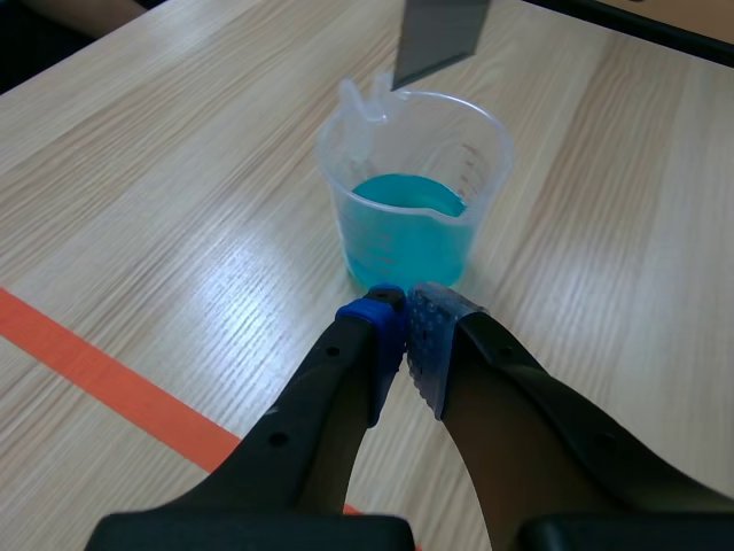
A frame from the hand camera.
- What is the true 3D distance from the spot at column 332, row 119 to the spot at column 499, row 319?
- 5.8 in.
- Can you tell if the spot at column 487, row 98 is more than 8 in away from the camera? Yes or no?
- Yes.
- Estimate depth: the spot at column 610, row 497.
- 2.2 in.
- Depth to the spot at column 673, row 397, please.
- 9.8 in.
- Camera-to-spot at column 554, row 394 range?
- 2.9 in.
